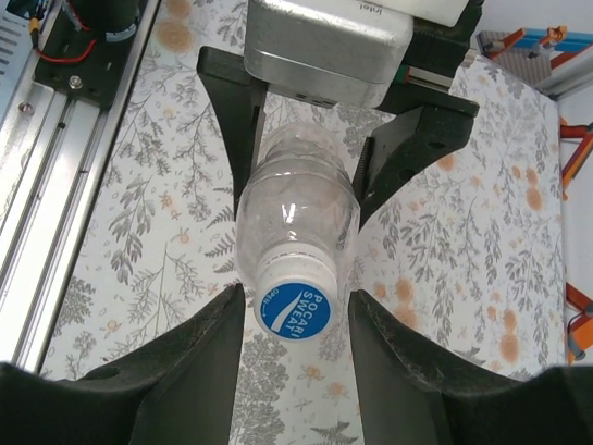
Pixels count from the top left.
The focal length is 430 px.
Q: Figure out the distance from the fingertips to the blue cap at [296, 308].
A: Around 0.4cm, I'd say.
